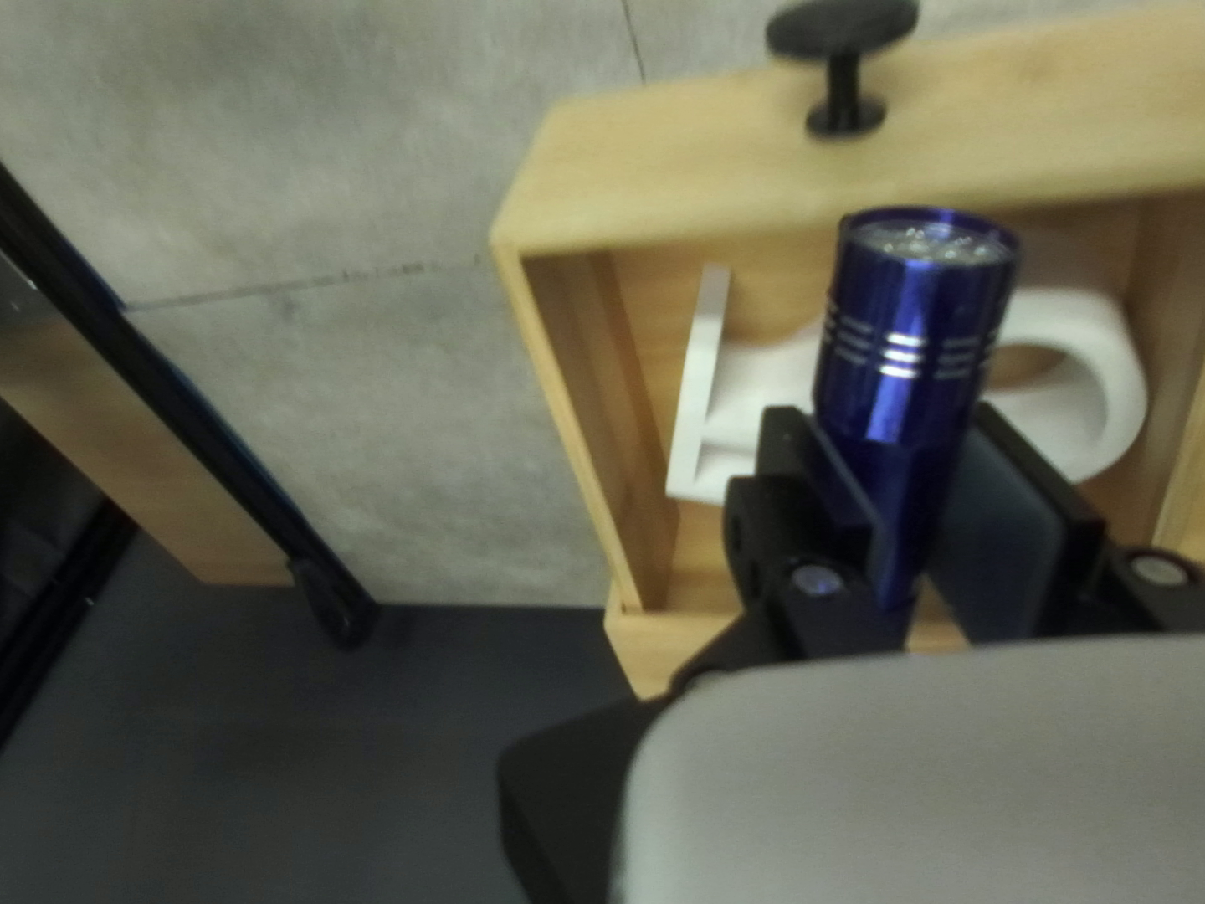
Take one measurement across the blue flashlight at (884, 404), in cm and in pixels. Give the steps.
Physical span ≈ 2.4 cm
Opposite edges: (814, 391), (970, 420)
Span in the image = √((970 − 814)² + (420 − 391)²) = 159 px
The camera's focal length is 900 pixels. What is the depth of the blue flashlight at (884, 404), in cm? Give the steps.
Depth = focal length × physical span / span in the image = 900 × 2.4 / 159 = 13.6 cm
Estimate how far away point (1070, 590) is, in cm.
12.0
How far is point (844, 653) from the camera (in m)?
0.102
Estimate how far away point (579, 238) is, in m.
0.209
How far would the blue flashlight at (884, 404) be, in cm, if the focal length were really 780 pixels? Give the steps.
Depth = focal length × physical span / span in the image = 780 × 2.4 / 159 = 11.8 cm
